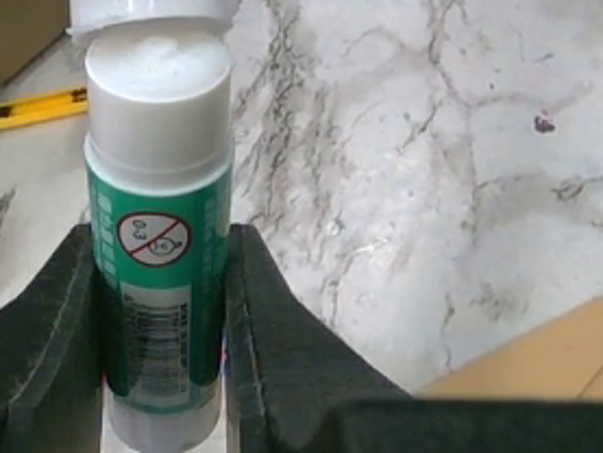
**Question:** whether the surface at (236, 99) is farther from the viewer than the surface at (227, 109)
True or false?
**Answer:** true

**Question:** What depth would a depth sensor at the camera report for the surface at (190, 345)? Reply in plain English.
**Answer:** The surface at (190, 345) sits about 12.8 centimeters away.

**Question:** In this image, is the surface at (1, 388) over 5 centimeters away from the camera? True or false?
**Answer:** true

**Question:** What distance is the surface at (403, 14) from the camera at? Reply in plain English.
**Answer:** I'd say 43.2 centimeters.

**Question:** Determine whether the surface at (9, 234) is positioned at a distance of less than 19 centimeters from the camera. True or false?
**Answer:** false

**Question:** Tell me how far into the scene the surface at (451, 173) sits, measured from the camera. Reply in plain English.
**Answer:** Roughly 39.3 centimeters.

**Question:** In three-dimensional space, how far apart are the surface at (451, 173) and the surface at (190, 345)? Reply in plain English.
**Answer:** About 28.1 centimeters.

